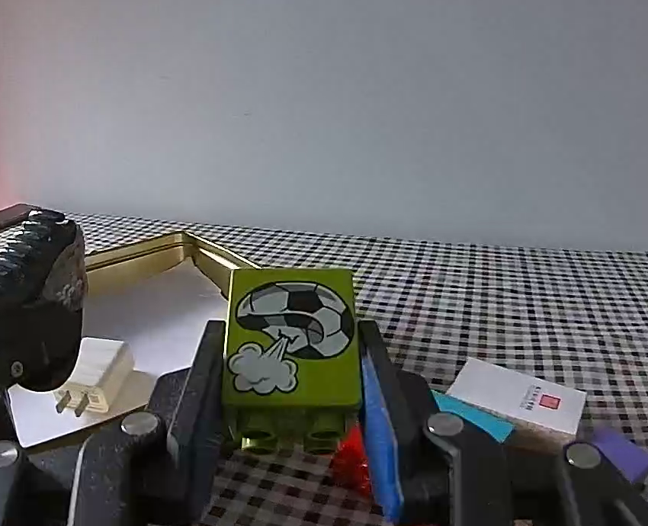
* **shallower of pixel column 491, row 296 and pixel column 13, row 169:** Pixel column 491, row 296.
* **lens-to-checked tablecloth at pixel column 587, row 298 distance:** 365 millimeters.
* **camera-to-pixel column 540, row 430 distance:** 199 millimeters.
* **closer one (pixel column 341, row 84, pixel column 190, row 146):** Pixel column 341, row 84.
* **estimated depth of pixel column 623, row 301:** 353 millimeters.
* **depth of pixel column 340, row 414:** 99 millimeters.
